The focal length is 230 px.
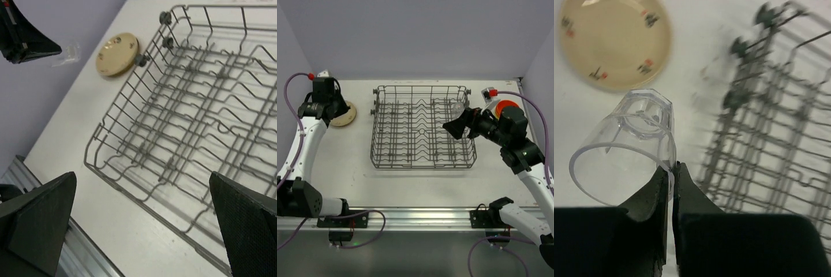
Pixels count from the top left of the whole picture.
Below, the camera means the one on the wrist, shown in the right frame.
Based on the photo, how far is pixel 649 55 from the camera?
1.077ft

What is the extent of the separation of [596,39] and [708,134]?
21.9 centimetres

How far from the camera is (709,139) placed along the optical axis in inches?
14.95

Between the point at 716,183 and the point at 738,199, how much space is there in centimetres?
5.2

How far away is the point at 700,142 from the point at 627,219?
33.6 centimetres

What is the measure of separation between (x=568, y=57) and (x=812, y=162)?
0.451 meters

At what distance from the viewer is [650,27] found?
1.068ft

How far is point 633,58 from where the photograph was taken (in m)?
0.323

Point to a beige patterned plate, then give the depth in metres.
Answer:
(614, 43), 0.315 metres

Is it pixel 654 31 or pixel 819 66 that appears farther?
pixel 819 66

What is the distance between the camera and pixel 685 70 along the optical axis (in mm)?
362

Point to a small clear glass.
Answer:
(627,151)

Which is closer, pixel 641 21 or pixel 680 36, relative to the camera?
pixel 641 21

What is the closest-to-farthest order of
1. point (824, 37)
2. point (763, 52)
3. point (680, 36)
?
point (763, 52), point (680, 36), point (824, 37)

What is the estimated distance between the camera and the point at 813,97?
0.428 metres

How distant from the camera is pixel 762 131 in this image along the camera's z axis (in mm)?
403

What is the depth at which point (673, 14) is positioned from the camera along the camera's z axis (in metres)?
0.350

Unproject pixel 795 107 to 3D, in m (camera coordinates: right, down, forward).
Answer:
(0.190, -0.057, 0.419)

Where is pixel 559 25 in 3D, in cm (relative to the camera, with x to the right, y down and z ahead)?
(-17.3, -14.7, 28.4)
